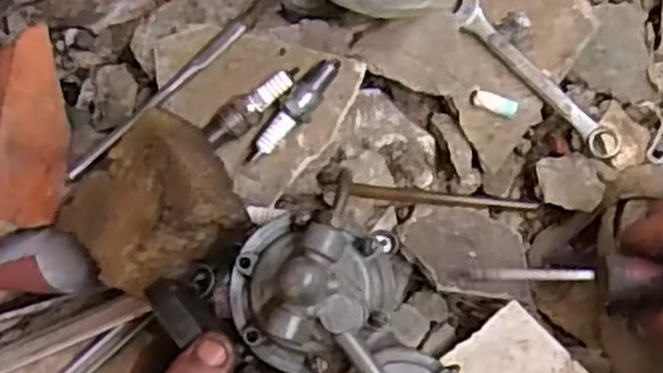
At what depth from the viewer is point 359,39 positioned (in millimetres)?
490

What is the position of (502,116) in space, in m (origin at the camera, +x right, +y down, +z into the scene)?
(0.105, -0.043, 0.502)

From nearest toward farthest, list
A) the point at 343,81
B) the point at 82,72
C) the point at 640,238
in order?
the point at 640,238 → the point at 343,81 → the point at 82,72

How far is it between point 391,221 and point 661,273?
0.162 metres

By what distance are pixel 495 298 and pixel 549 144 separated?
0.356ft

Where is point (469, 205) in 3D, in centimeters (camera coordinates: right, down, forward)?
(8.6, 1.2, 50.7)

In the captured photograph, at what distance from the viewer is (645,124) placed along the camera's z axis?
52.2 centimetres

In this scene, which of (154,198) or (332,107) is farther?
(332,107)

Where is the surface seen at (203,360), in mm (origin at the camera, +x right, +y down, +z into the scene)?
(-57, 77, 360)

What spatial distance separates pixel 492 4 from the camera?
506mm

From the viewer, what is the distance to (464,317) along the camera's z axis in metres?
0.499

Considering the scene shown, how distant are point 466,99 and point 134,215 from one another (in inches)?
8.39

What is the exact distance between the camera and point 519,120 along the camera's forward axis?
1.646 ft

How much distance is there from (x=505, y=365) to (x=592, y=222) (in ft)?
0.381

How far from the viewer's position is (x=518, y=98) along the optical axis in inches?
19.84

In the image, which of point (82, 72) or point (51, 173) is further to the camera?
point (82, 72)

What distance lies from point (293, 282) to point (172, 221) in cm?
11.3

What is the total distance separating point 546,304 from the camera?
49.0 cm

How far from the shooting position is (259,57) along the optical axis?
48.6cm

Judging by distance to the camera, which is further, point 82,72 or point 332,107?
point 82,72

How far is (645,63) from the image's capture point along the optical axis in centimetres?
51.4

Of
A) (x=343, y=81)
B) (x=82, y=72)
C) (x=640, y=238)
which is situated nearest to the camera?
(x=640, y=238)

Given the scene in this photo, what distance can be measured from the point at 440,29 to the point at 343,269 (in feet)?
0.594
